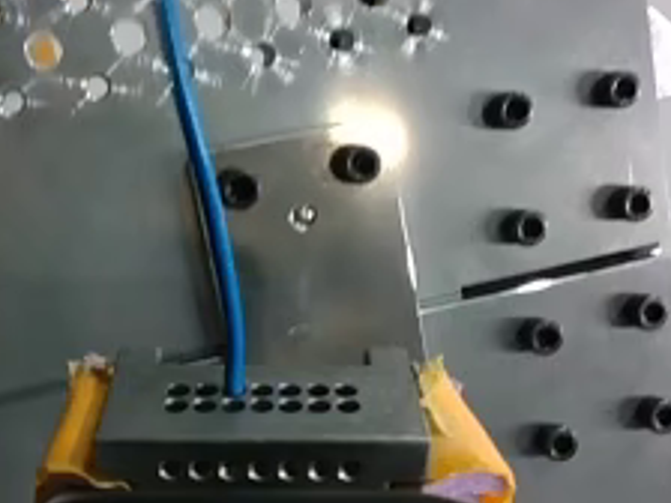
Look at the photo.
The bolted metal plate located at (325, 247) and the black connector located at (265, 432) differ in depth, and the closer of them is the black connector.
